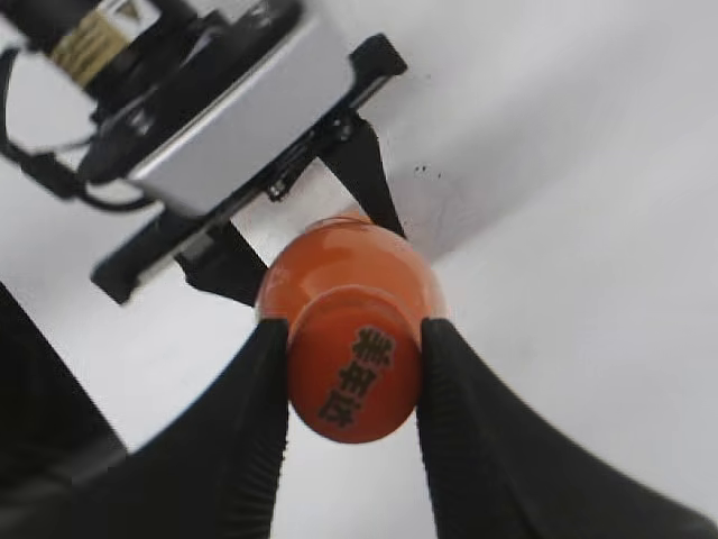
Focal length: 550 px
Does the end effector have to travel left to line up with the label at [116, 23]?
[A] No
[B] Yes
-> [B]
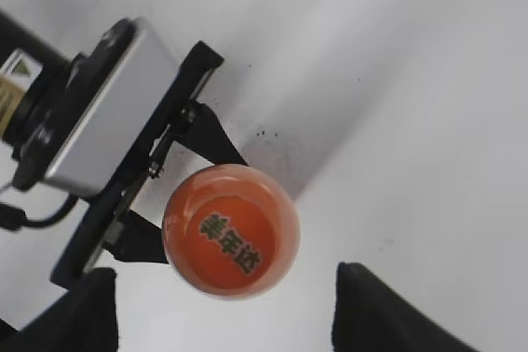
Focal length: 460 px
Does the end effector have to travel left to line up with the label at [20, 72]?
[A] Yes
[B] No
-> [A]
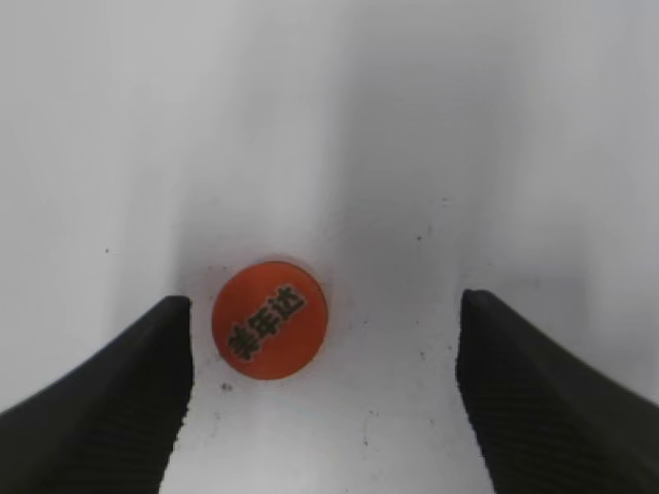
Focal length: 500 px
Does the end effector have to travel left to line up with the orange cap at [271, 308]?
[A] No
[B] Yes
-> [B]
